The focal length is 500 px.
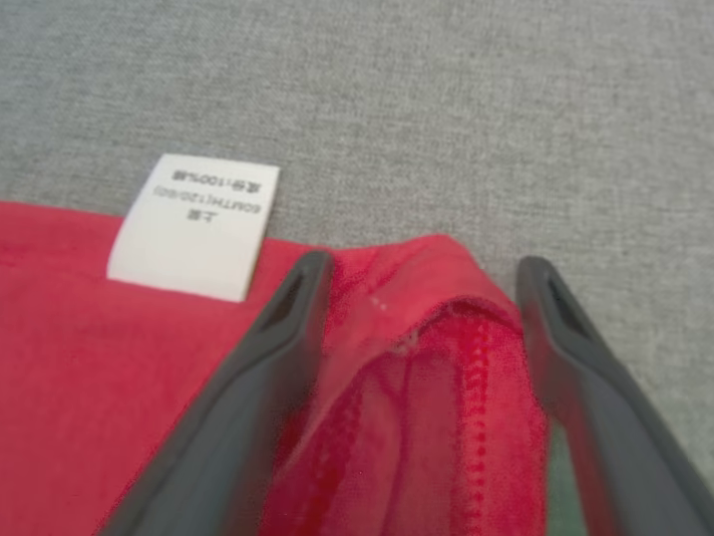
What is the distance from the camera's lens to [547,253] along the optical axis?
0.318ft

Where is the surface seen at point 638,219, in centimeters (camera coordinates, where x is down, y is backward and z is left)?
(-1.0, -9.8, -6.0)

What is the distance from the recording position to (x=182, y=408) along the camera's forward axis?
3.64 inches

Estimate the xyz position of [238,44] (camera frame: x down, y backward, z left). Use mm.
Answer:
(-56, -125, 29)

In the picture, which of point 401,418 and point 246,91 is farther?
point 246,91

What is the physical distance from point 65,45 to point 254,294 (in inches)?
3.38

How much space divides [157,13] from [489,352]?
0.119 m

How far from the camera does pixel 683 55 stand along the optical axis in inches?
4.47

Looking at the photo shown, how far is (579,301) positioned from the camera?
93mm

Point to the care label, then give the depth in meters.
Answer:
[196, 226], 0.104 meters

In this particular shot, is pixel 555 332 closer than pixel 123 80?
Yes

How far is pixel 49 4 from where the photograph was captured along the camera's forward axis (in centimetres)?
13.6

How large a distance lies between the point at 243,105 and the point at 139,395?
0.066 m

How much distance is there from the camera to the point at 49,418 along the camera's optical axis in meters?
0.094

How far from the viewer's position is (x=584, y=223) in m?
0.099

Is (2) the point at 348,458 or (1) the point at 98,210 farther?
(1) the point at 98,210

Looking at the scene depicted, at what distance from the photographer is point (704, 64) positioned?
112mm

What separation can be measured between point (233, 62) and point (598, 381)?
4.24 inches
